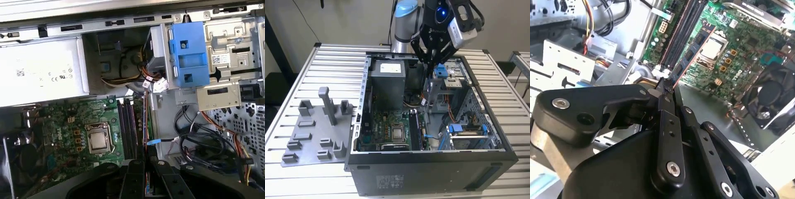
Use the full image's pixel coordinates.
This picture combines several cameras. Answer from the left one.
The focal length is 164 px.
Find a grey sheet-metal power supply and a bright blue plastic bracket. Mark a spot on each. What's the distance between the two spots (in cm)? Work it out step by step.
Grey sheet-metal power supply: pixel (41, 74), depth ≈ 21.4 cm
Bright blue plastic bracket: pixel (188, 54), depth ≈ 21.0 cm
Offset in the image plane ≈ 19.3 cm
Depth offset = 21.4 - 21.0 = 0.4 cm
Straight-line distance = √(offset in the image plane² + depth offset²) = √(19.3² + 0.4²) = 19.3 cm
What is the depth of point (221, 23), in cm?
21.8
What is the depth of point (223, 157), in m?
0.315
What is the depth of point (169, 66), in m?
0.213
